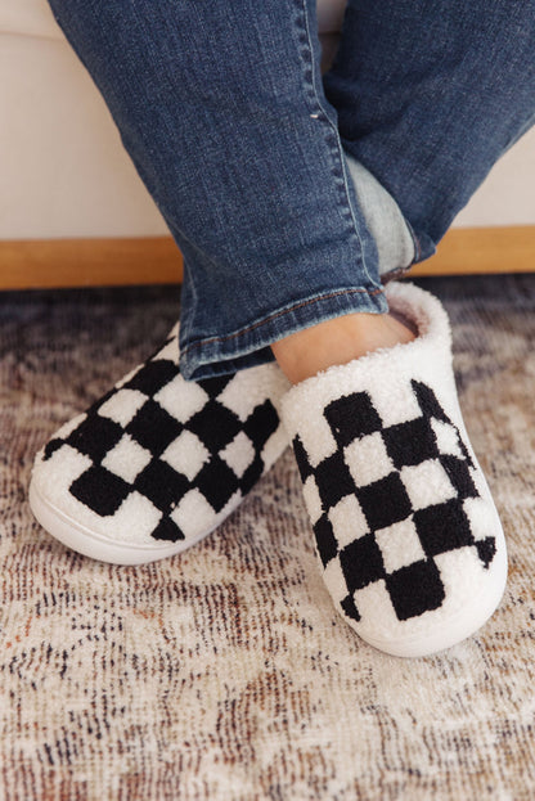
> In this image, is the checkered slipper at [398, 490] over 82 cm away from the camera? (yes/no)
no
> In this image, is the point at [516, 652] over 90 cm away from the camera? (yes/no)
no
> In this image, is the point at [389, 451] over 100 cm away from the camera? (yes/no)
no
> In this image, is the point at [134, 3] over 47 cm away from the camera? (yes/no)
yes
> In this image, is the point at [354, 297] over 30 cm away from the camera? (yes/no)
yes
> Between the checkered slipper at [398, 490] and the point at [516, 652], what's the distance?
about 11.8 cm
